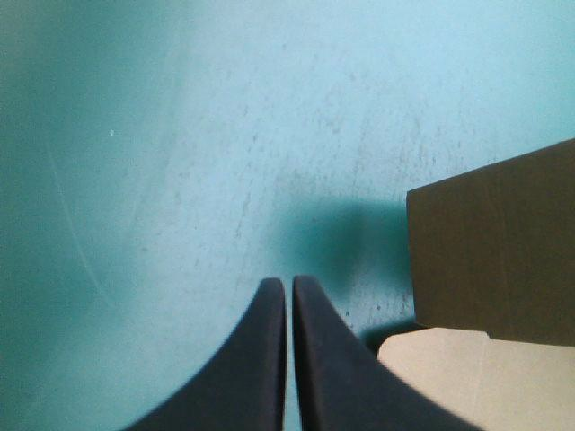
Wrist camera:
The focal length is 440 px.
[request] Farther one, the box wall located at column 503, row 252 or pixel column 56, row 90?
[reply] Pixel column 56, row 90.
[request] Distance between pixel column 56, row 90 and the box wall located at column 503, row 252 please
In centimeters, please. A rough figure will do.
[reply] About 28 cm.
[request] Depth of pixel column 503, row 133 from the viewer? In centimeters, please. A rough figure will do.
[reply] About 45 cm.
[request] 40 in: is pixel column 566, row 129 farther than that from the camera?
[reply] No.
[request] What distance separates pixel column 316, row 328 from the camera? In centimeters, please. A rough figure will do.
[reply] About 9 cm.
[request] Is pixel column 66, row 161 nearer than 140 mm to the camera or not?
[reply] No.
